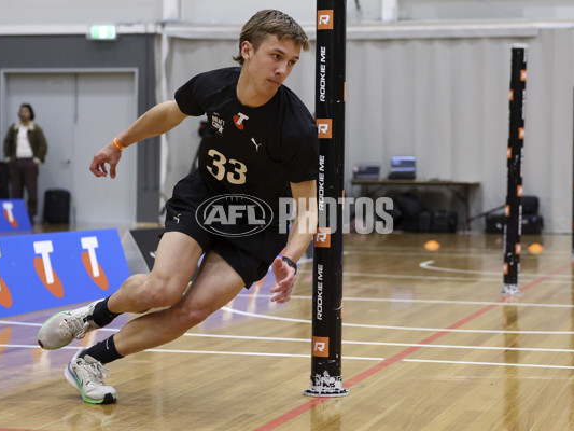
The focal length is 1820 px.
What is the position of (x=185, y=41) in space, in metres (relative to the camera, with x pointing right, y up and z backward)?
(-2.09, 3.59, -37.60)

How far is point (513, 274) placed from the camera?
16.9m

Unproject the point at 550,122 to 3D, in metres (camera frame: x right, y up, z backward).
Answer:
(5.07, 1.79, -34.94)

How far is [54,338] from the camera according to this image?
8.31 metres

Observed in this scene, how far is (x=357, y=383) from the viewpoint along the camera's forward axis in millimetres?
9319

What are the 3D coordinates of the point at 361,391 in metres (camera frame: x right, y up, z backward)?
(0.36, -0.86, -8.90)

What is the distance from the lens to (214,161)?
8.32 meters

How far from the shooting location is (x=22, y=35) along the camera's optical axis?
126 feet

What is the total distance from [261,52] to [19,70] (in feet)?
103

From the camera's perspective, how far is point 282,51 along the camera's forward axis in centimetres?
773

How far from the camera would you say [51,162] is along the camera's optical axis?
3896 cm

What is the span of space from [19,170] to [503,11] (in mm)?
9897

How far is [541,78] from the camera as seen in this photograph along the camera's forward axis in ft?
115

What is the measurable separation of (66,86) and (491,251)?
48.5ft

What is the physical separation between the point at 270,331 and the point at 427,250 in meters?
14.5

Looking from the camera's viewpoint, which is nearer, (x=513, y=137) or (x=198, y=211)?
(x=198, y=211)

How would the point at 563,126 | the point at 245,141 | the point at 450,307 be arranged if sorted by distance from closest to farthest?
1. the point at 245,141
2. the point at 450,307
3. the point at 563,126

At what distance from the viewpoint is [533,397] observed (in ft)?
28.5

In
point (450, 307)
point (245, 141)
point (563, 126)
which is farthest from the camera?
point (563, 126)

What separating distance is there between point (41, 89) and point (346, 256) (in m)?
15.8

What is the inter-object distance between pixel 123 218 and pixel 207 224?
99.8 ft

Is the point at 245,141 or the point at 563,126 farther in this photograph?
the point at 563,126

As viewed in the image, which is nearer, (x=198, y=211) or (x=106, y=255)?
(x=198, y=211)
